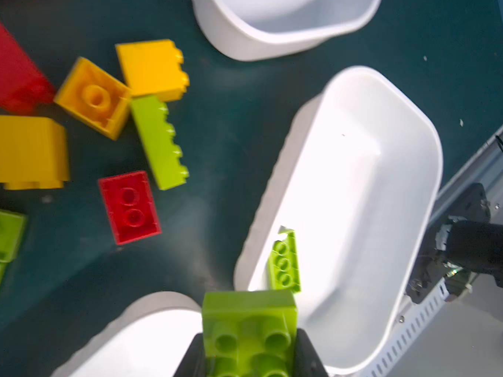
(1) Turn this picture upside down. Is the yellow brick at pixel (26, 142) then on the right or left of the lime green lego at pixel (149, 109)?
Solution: Right
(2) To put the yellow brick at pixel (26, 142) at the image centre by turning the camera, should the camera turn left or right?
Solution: Left
